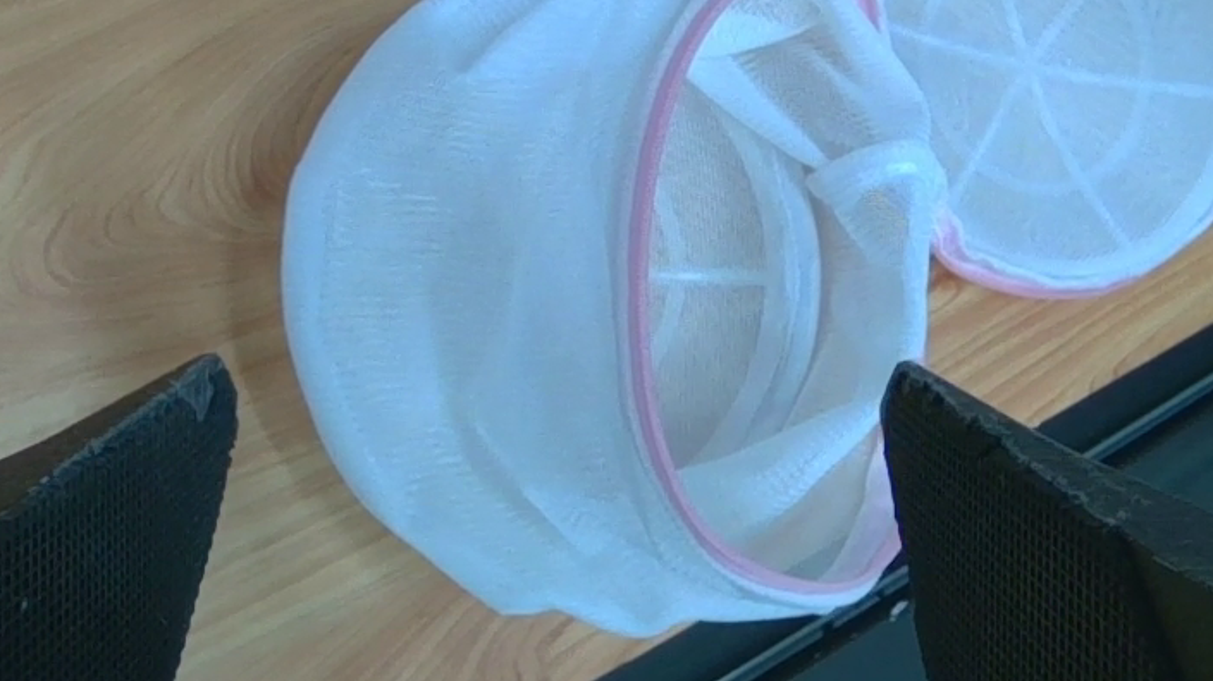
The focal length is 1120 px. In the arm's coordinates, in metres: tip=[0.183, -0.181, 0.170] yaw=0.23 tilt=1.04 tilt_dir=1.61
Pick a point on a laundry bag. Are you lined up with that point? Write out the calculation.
Laundry bag: pixel (618, 198)
Going straight down, the gripper lands at: (397, 383)
Gap right in the picture ≈ 0.039 m
Gap up in the picture ≈ 0.039 m
Picture right, in the arm's axes = (cos(yaw), sin(yaw)) = (cos(0.23), sin(0.23)) = (0.974, 0.228)
Picture up, in the arm's axes = (-sin(yaw), cos(yaw)) = (-0.228, 0.974)
Move = gap right × picture right + gap up × picture up = 0.039 × (0.974, 0.228) + 0.039 × (-0.228, 0.974) = (0.029, 0.047) m
Goal = tip + move = (0.183, -0.181) + (0.029, 0.047) = (0.212, -0.134) m
Length of the move = √(0.029² + 0.047²) = 0.055 m
Lined up (within 0.02 m)? 0.055 ≥ 0.02, so no
